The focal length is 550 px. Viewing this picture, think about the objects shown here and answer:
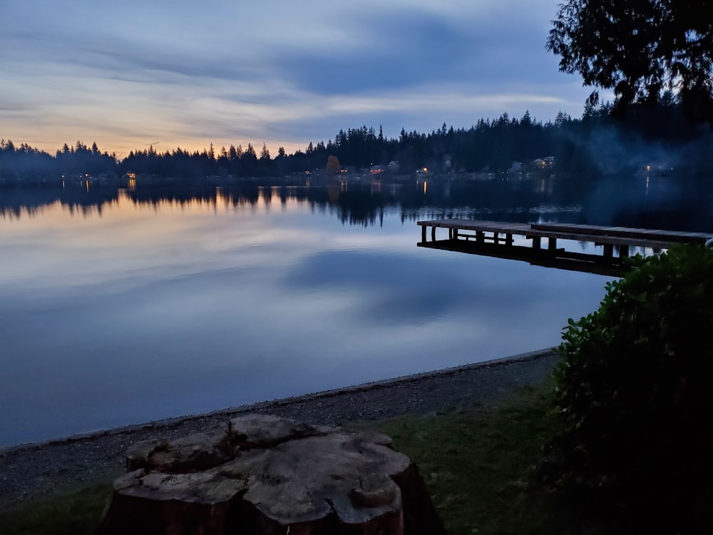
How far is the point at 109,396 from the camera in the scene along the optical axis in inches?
430

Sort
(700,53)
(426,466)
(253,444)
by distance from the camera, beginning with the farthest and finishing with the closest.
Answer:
(700,53) → (426,466) → (253,444)

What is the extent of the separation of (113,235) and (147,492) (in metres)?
43.0

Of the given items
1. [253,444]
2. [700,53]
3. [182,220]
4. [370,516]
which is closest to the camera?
[370,516]

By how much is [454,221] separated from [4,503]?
29413mm

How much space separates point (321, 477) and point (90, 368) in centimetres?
1098

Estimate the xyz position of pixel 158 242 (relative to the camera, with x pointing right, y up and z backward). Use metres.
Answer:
(-13.64, 1.70, -37.84)

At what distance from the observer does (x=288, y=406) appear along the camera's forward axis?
859 cm

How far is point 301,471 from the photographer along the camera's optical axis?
358 centimetres

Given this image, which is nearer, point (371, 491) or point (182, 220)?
point (371, 491)

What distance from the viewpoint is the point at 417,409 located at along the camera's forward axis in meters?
8.16

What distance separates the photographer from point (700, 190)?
3113 inches

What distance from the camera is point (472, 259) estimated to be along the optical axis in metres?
28.9

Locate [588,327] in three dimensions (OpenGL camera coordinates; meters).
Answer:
(2.01, -0.52, -4.75)

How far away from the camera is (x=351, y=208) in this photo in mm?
69688

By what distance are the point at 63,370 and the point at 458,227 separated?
23.3 m

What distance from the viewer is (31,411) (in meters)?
10.1

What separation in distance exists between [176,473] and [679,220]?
48549mm

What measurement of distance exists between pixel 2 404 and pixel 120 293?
11.3m

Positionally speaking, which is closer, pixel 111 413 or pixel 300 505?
pixel 300 505

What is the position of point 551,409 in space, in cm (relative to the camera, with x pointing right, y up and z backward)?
(185, -135, -520)

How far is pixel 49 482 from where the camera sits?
20.4 feet

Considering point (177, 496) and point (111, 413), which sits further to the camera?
point (111, 413)
